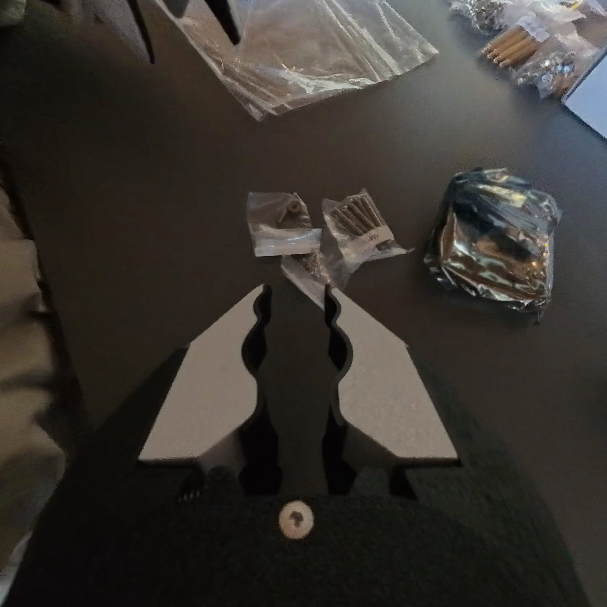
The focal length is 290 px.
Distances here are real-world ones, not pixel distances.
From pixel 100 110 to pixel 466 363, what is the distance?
0.304 metres

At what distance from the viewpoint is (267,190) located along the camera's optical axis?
0.202 m

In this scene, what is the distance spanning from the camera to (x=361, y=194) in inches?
7.79

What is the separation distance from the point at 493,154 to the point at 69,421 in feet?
1.057

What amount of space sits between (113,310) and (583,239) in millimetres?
303

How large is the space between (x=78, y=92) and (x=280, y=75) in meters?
0.152

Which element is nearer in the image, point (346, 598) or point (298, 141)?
point (346, 598)

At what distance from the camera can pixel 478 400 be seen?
0.158 metres

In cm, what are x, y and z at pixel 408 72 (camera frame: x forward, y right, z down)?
(24.9, 8.5, -18.7)

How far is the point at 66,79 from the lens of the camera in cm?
22.9

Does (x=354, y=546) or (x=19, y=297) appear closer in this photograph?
(x=354, y=546)

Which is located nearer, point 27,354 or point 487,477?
point 487,477

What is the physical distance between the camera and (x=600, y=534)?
0.138 meters

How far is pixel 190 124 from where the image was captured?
0.720 feet

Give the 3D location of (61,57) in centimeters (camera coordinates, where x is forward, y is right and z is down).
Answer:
(23.7, -19.0, -19.1)

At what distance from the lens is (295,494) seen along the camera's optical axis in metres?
0.138

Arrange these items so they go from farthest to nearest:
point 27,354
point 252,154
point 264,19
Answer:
point 264,19 > point 252,154 > point 27,354

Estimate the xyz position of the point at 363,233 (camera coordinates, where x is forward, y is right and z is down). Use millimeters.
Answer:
(189, 38, -44)

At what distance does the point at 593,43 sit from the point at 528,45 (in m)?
0.072

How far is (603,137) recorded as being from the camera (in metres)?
0.234

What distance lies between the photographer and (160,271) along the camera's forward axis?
0.580 ft

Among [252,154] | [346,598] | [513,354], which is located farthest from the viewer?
[252,154]

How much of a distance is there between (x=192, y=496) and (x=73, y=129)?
26.4 centimetres
